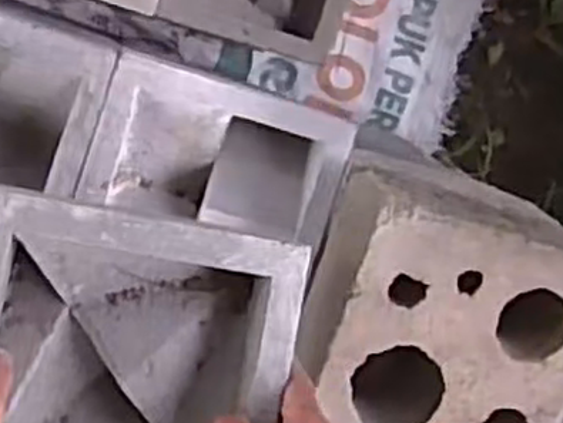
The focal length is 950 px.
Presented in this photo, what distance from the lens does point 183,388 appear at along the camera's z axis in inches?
23.94

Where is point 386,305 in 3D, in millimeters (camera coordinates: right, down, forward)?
(76, 67, 691)

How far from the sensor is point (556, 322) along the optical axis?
0.718 metres

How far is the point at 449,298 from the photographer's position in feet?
2.288

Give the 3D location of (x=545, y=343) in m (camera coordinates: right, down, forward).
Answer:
(0.197, 0.098, 0.723)

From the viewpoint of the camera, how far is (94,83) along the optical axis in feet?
2.329

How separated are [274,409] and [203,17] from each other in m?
0.446

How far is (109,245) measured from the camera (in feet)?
1.851

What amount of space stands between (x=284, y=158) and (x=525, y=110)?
1.864ft

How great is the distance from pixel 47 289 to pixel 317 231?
247 millimetres

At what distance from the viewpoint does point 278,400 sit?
584 millimetres

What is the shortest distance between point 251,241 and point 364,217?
0.133 meters

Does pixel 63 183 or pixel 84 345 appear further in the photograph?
pixel 63 183

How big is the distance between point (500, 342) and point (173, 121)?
0.305 meters

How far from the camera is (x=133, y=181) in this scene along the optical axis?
78.8 cm

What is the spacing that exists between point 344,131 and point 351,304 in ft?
0.484

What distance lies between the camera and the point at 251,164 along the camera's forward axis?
2.544 ft

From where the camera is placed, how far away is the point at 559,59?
47.77 inches

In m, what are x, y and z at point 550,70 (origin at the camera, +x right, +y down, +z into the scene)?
(0.349, -0.183, 1.221)
